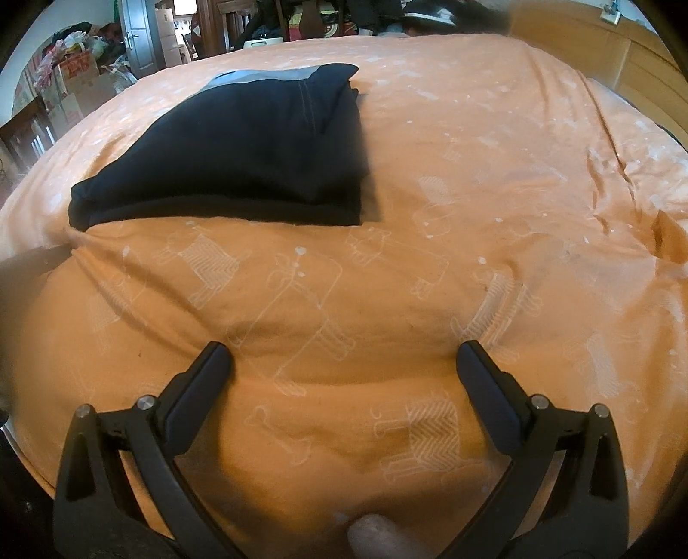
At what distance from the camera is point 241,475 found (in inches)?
3.37

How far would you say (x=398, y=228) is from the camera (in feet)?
0.52

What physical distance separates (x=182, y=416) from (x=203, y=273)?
0.08m

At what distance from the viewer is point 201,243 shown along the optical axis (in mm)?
143

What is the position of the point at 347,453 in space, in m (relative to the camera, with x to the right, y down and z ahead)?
(0.002, 0.067, 0.093)

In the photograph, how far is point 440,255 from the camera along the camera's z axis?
14.5 cm

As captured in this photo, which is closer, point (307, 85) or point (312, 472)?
point (312, 472)

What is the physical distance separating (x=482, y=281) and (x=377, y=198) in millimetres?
86

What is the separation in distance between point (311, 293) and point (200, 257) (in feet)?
0.22

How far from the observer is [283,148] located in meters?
0.19

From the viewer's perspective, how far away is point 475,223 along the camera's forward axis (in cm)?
16.2

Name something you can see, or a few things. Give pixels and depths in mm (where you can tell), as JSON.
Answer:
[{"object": "grey panel", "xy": [258, 75], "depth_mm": 291}, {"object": "orange bedspread", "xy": [495, 164]}]

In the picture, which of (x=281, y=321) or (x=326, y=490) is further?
(x=281, y=321)

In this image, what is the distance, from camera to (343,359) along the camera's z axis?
11.5 cm

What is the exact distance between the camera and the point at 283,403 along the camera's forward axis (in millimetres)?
104

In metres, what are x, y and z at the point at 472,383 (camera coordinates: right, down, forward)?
(0.053, 0.040, 0.097)

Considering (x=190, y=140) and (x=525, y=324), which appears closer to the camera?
(x=525, y=324)

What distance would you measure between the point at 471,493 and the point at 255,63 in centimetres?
80.2
